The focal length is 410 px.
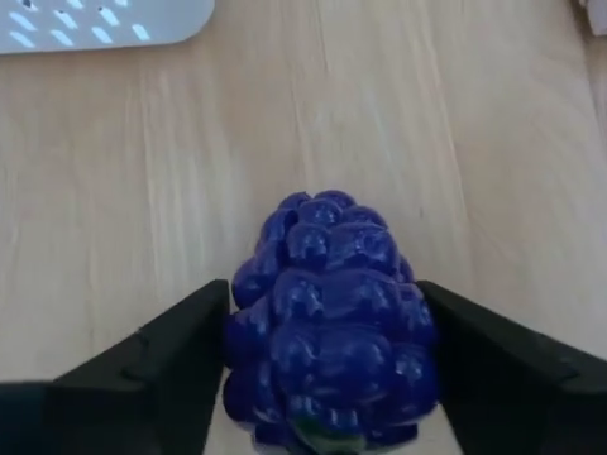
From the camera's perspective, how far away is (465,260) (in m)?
0.125

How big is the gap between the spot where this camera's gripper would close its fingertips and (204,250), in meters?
0.040

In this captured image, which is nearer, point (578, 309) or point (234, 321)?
point (234, 321)

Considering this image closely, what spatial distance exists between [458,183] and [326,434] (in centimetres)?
8.6

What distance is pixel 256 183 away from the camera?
0.125 meters

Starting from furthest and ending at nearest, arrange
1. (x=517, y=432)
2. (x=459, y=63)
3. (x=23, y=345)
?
(x=459, y=63)
(x=23, y=345)
(x=517, y=432)

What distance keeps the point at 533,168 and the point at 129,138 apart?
12.6cm

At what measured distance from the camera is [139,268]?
0.391ft

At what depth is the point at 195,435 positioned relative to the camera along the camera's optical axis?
7.6 centimetres

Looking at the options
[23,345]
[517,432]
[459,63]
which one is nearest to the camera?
[517,432]

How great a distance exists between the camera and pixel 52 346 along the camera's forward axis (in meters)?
0.115

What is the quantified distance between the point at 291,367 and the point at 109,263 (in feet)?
0.235

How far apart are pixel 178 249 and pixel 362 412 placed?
0.071 meters

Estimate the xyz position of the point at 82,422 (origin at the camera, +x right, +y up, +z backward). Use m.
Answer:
(-0.023, -0.020, -0.041)

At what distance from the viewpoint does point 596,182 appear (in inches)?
5.16

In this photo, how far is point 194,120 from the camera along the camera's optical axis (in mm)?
127

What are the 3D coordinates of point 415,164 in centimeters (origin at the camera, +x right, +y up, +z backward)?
(3.5, 2.0, -12.9)

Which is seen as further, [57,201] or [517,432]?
[57,201]

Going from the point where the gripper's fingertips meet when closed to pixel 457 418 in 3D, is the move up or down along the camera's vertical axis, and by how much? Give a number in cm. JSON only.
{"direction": "down", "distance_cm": 2.0}

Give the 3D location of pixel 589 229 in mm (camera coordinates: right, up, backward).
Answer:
(89, -1, -129)

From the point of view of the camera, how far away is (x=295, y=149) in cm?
12.7

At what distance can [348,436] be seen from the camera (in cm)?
7.5

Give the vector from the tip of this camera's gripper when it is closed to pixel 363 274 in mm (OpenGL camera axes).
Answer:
(6, 11, 27)

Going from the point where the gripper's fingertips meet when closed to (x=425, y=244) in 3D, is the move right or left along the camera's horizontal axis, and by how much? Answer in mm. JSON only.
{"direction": "right", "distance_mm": 31}
